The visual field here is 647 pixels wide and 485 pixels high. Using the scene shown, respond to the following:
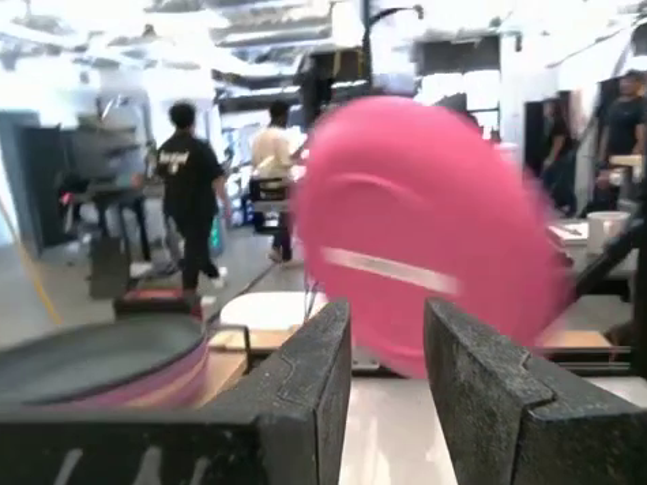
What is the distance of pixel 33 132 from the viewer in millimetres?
4553

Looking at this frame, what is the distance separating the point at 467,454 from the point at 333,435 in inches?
1.00

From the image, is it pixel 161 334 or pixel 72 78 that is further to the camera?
pixel 72 78

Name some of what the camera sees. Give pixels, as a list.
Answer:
- tilted hot pink plate (422,249)

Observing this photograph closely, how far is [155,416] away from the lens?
0.036 meters

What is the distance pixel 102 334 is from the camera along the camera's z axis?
44.3 centimetres

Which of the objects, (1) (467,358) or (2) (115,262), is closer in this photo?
(1) (467,358)

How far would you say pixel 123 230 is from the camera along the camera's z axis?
13.158 ft

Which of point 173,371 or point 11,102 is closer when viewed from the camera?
point 173,371

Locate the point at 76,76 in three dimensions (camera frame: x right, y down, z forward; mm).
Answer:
(-2570, -1731, 4762)

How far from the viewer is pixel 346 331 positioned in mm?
86

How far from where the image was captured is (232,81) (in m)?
5.010

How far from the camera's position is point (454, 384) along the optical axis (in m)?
0.083

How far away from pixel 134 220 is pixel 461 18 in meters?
3.934

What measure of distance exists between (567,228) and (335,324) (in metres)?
1.310

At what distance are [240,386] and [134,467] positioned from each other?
3.0cm

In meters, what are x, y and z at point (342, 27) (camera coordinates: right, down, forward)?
(0.212, -2.308, 4.743)

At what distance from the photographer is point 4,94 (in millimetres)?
4590
